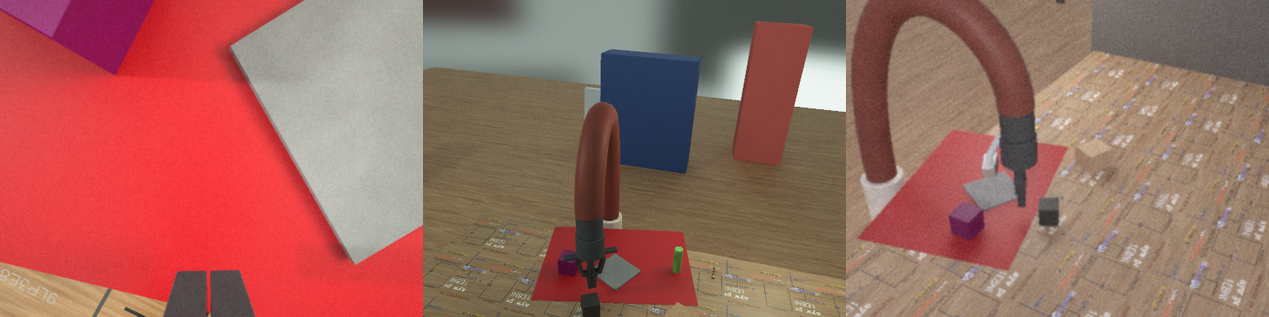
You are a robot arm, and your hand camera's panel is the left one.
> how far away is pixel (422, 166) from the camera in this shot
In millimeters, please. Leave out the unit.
113
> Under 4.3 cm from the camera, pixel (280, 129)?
No
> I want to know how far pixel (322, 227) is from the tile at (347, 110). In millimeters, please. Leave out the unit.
50
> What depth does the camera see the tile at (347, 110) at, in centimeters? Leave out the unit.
10.9
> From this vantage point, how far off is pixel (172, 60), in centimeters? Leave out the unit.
10.8
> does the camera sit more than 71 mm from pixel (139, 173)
Yes
